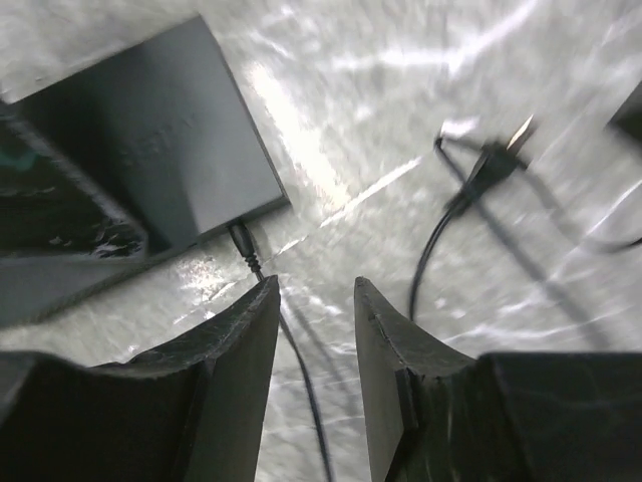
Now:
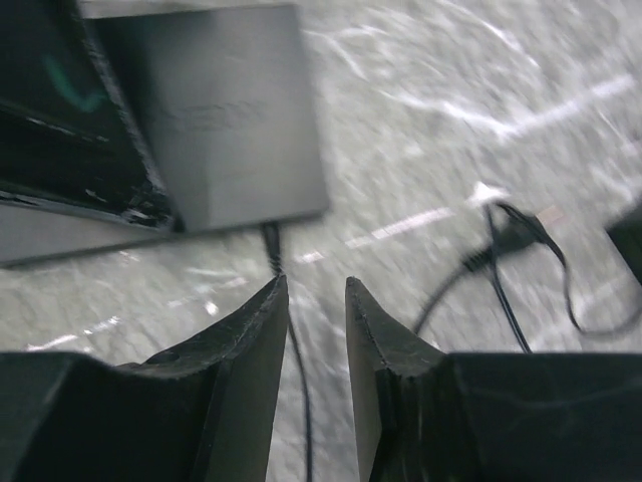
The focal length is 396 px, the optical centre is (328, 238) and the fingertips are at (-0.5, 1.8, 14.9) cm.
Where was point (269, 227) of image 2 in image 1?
[235, 228]
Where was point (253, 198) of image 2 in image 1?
[210, 205]
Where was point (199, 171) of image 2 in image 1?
[155, 195]
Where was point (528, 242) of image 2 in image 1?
[509, 171]
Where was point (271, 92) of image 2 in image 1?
[199, 104]
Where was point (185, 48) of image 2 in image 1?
[118, 90]
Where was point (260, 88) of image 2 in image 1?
[190, 103]
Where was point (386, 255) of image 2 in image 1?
[363, 224]
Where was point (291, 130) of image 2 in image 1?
[225, 132]
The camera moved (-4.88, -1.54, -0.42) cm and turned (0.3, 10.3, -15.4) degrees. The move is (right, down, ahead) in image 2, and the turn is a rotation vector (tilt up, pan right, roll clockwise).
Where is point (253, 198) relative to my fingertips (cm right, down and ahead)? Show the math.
Same point in image 1: (210, 205)
Lens distortion: small
With the camera's turn undone = (210, 205) rotated by (-0.3, -10.3, 15.4) degrees = (142, 163)
Disparity in x = 142 - 253 = -111 px
Pixels from centre = 142 - 328 = -186 px
Depth = (focal length * move right - pixels from centre * move ahead) / disparity = (396 * (-4.88) - (-186) * (-0.42)) / (-111) = (-1932.48 - 78.12) / (-111) = -2010.6 / (-111) = 18.1 cm
Right of the camera = (x - centre x) * depth / focal length = (253 - 328) * 18.1 / 396 = -3.4 cm
Down from the camera = (y - centre y) * depth / focal length = (198 - 238) * 18.1 / 396 = -1.8 cm
From the fingertips = (right, down, depth) - fingertips = (-3.4, -1.8, 18.1) - (-0.5, 1.8, 14.9) = (-2.9, -3.6, 3.2) cm
Would the fingertips close on that exact spot? no
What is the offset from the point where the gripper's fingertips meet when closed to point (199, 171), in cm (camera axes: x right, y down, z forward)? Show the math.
Same point in image 1: (155, 195)
Lens distortion: small
With the camera's turn undone = (155, 195) rotated by (-0.3, -10.3, 15.4) degrees = (83, 134)
Disparity in x = 83 - 199 = -116 px
Pixels from centre = 83 - 328 = -245 px
Depth = (focal length * move right - pixels from centre * move ahead) / disparity = (396 * (-4.88) - (-245) * (-0.42)) / (-116) = (-1932.48 - 102.9) / (-116) = -2035.38 / (-116) = 17.5 cm
Right of the camera = (x - centre x) * depth / focal length = (199 - 328) * 17.5 / 396 = -5.7 cm
Down from the camera = (y - centre y) * depth / focal length = (171 - 238) * 17.5 / 396 = -3.0 cm
From the fingertips = (right, down, depth) - fingertips = (-5.7, -3.0, 17.5) - (-0.5, 1.8, 14.9) = (-5.2, -4.8, 2.6) cm
Would the fingertips close on that exact spot? no
